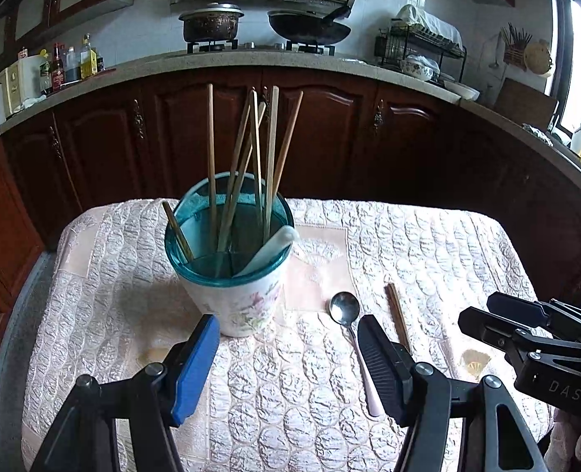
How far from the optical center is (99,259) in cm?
29.9

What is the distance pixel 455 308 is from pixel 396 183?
828 mm

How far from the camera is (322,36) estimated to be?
76.6cm

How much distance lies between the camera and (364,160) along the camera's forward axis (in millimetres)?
957

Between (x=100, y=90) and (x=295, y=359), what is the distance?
3.196 ft

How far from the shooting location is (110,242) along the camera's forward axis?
31.7 cm

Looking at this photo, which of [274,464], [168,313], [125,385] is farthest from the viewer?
[168,313]

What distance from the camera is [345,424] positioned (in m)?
0.20

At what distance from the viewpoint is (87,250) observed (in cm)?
30.0

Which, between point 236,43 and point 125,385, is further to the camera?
point 236,43

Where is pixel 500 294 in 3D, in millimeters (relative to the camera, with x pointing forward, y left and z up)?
(154, -175, -45)

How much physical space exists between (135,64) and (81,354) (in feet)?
4.36

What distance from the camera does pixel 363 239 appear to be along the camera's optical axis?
38.0 cm

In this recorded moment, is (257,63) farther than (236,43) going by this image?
No

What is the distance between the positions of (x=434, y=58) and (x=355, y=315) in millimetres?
1675

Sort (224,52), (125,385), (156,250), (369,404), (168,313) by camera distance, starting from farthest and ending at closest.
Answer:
1. (224,52)
2. (156,250)
3. (168,313)
4. (369,404)
5. (125,385)

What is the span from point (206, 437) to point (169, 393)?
18.5 centimetres

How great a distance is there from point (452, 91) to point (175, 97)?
1.13m

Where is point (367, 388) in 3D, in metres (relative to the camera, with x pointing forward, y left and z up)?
(0.233, -0.085, -0.164)

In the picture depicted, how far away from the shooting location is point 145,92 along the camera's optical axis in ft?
2.12

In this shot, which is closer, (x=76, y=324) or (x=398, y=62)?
(x=76, y=324)

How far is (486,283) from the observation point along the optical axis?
352 millimetres

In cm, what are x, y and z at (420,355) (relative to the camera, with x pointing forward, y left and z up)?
(26.3, -16.3, -14.5)
